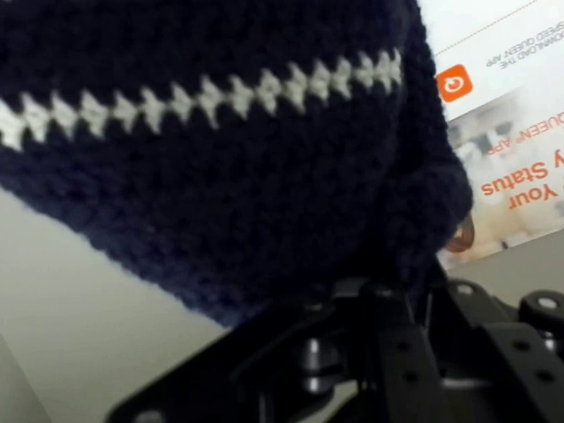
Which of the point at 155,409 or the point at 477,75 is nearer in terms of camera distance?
the point at 155,409

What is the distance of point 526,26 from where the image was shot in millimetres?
608

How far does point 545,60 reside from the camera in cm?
60.6

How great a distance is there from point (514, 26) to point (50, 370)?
1073 millimetres

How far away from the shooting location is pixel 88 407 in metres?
1.061

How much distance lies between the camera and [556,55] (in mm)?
601

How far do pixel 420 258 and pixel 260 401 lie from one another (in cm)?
6.1

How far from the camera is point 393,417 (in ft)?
0.246

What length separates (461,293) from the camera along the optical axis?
125mm

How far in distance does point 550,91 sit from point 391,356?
63.2 cm

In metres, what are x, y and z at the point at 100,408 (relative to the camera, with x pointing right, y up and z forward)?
(-0.376, -0.409, 1.049)

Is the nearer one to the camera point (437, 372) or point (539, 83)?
point (437, 372)

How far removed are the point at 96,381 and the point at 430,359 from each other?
107.7 centimetres

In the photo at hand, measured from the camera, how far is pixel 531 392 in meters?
0.082

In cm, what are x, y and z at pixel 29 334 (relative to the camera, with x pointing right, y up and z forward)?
(-53.4, -26.1, 107.9)

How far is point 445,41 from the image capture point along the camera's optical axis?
65.1 cm

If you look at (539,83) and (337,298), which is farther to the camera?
(539,83)
